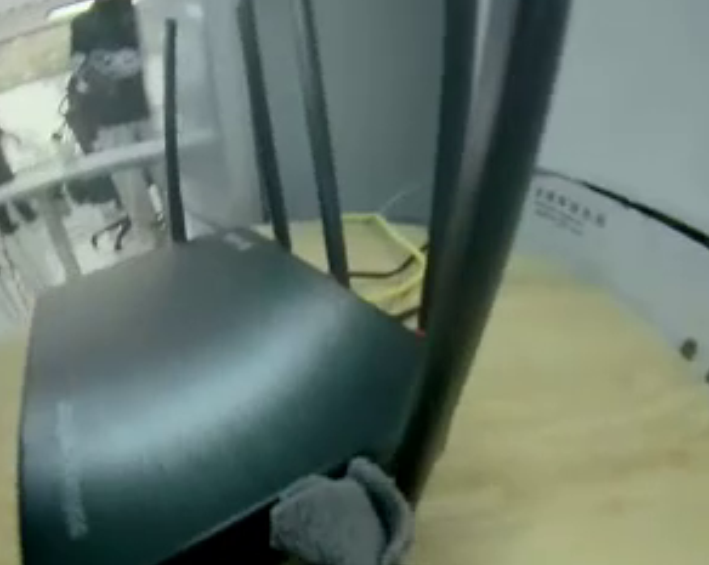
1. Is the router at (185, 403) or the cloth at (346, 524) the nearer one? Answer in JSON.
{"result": "cloth"}
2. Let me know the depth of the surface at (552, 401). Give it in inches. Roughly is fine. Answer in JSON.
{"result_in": 7}
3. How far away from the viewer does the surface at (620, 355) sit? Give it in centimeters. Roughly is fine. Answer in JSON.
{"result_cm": 23}
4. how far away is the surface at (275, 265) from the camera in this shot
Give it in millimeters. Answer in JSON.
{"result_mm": 227}
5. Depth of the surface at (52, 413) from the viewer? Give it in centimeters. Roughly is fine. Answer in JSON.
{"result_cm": 13}
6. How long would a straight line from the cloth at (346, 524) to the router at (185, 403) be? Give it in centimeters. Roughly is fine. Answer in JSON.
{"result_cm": 8}
